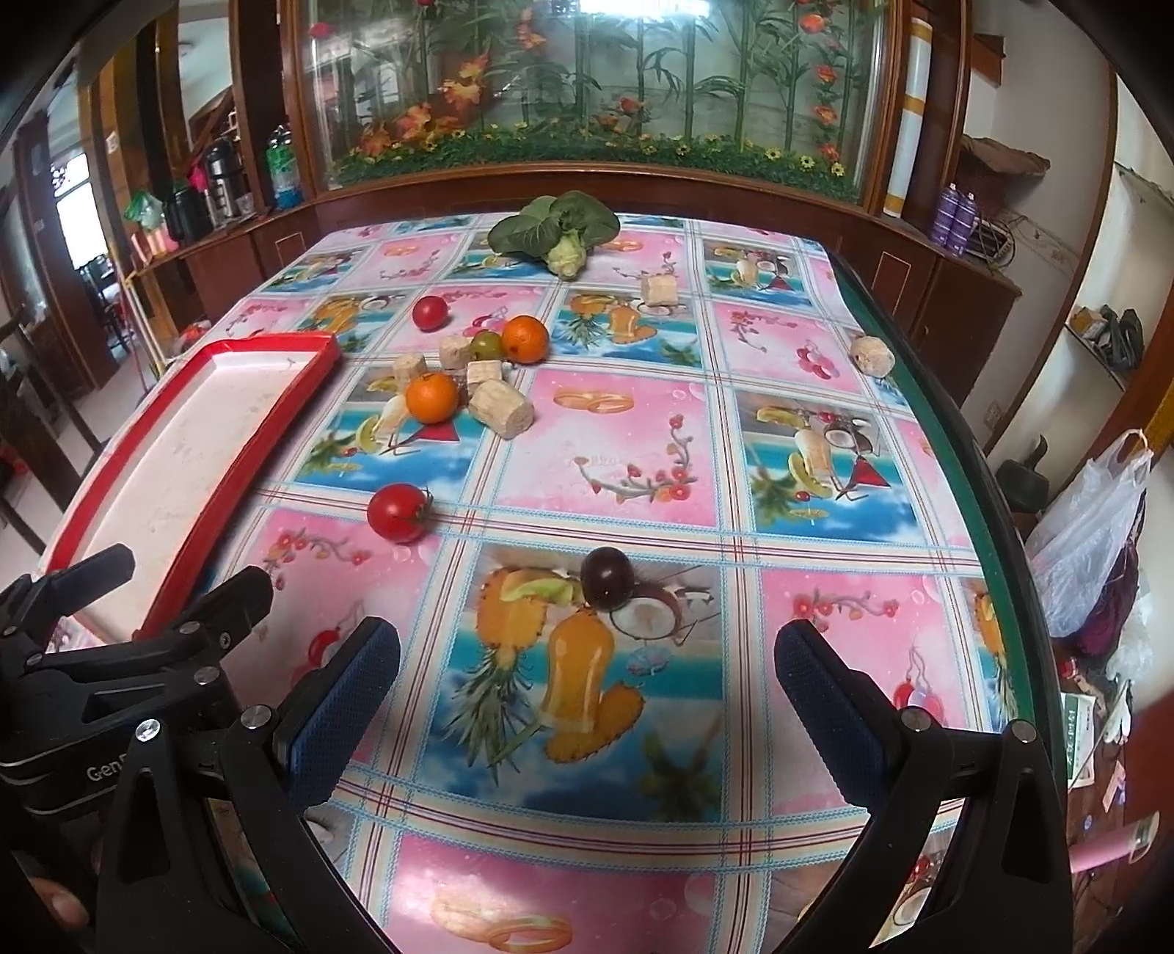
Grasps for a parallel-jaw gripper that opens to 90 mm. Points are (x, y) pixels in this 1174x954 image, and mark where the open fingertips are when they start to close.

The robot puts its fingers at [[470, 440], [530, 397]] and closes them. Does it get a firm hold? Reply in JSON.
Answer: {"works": true}

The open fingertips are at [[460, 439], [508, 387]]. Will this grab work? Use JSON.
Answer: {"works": true}

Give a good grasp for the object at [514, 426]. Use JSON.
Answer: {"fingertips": [[454, 443], [535, 390]]}

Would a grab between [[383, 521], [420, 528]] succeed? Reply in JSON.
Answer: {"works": false, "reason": "too_narrow"}

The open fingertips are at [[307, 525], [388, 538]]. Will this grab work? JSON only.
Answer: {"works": false, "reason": "finger_hits_object"}

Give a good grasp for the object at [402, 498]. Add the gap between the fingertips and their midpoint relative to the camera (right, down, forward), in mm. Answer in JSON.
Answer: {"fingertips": [[357, 519], [451, 526]], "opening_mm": 55, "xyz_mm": [-94, 17, 222]}

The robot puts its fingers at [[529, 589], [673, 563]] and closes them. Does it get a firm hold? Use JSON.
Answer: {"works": true}

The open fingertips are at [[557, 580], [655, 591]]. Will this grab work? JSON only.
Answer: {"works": true}

